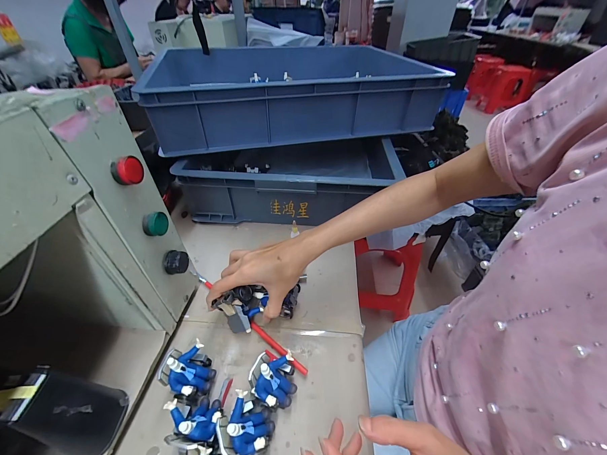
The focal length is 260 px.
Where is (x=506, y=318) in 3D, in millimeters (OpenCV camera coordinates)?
(165, 74, 211)

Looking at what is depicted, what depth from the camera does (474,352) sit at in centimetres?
24.7

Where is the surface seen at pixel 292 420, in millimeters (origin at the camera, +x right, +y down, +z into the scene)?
(-12, 215, 289)

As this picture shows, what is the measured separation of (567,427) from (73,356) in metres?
0.45

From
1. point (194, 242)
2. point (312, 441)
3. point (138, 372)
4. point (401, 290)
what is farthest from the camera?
point (401, 290)

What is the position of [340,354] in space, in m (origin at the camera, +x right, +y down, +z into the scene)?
(0.049, 0.168, 0.343)

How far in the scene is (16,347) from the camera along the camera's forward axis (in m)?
0.27

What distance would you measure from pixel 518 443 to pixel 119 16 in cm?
169.7

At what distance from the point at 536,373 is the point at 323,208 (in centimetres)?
37.4

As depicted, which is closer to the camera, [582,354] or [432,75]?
[582,354]

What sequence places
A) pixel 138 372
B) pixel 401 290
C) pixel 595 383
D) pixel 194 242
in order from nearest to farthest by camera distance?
pixel 595 383, pixel 138 372, pixel 194 242, pixel 401 290

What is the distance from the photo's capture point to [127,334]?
333 millimetres

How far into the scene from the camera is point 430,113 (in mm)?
572

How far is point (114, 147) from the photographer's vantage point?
253mm

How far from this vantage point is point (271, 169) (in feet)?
2.23

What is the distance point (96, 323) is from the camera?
32.5cm

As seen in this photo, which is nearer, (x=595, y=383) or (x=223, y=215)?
(x=595, y=383)

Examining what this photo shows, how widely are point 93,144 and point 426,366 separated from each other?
1.512 ft

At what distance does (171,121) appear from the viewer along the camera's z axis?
456mm

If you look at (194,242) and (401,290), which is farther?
(401,290)

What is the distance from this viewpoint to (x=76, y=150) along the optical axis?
21.2cm

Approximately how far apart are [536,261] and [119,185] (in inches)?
14.42

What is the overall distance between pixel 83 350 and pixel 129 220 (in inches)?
6.86
